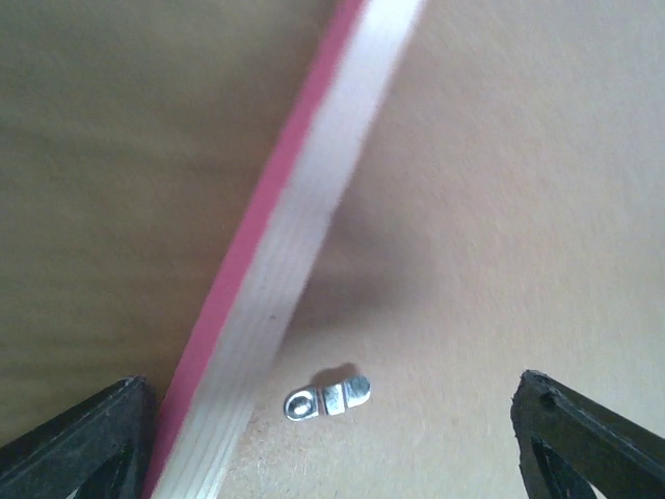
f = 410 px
Operator: Fingertips: closer than 5 centimeters to the small metal turn clip at <349, 394>?
Robot: Yep
